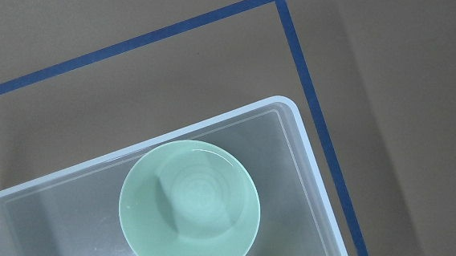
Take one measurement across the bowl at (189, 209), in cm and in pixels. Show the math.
True size ≈ 12.3 cm
Edges: (119, 210), (260, 210)
Size in the image = 260 − 119 = 141 px
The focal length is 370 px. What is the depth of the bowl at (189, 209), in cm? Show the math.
Distance = focal length × true size / size in the image = 370 × 12.3 / 141 = 32.3 cm
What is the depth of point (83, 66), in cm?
36.1
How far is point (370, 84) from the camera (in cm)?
34.8
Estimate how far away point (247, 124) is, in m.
0.35
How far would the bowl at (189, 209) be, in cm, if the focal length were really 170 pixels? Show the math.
Distance = focal length × true size / size in the image = 170 × 12.3 / 141 = 14.8 cm
